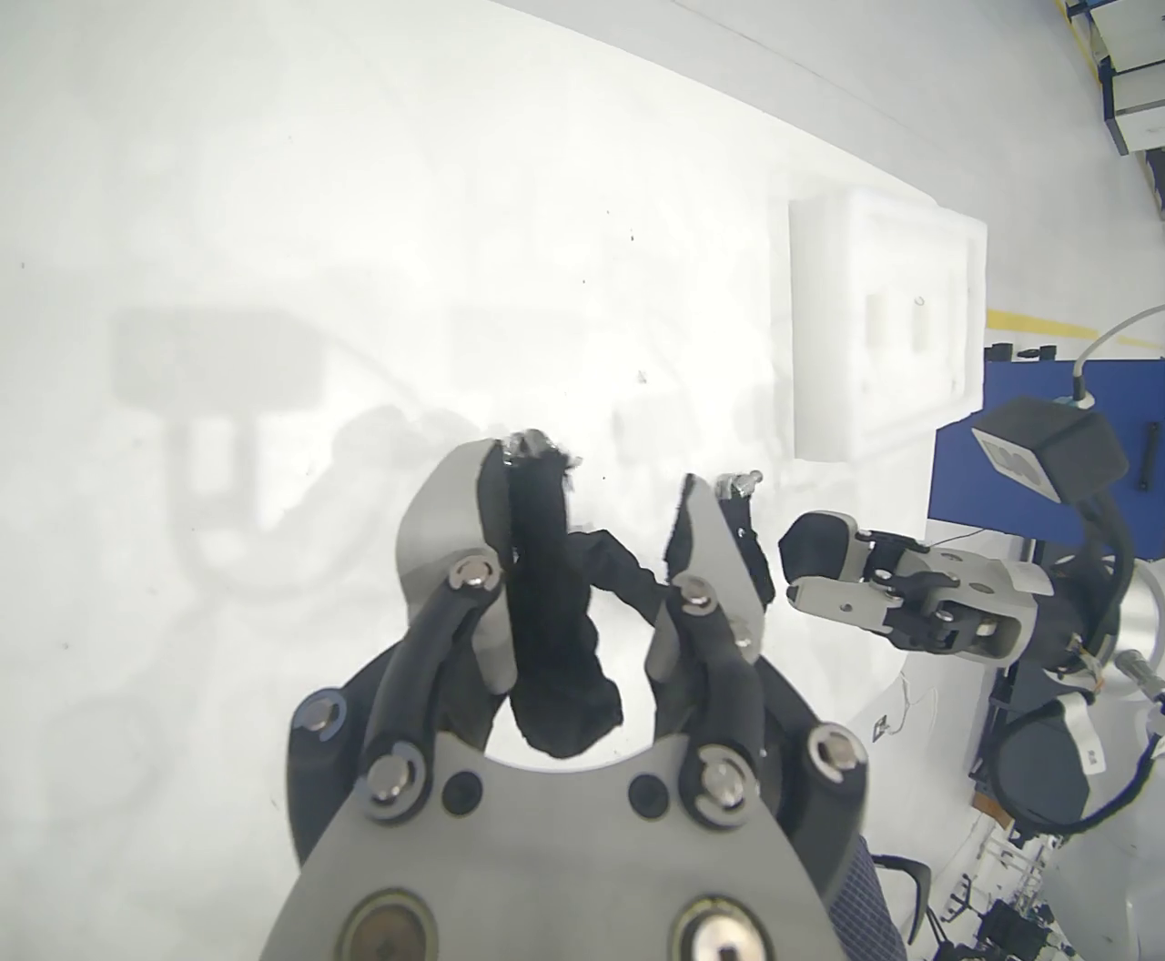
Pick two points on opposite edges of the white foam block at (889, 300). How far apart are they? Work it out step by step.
Real size ~ 20.0 cm
Endpoints: (887, 194), (892, 447)
Apparent size = sqrt((892 - 887)**2 + (447 - 194)**2) = 253 px
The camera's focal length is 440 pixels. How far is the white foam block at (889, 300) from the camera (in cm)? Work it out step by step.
Depth = focal length * real size / apparent size = 440 * 20.0 / 253 = 34.8 cm
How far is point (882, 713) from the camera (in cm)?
213.0
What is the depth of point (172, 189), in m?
0.145
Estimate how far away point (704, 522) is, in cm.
11.7
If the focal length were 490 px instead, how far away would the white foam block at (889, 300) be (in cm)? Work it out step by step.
Depth = focal length * real size / apparent size = 490 * 20.0 / 253 = 38.7 cm
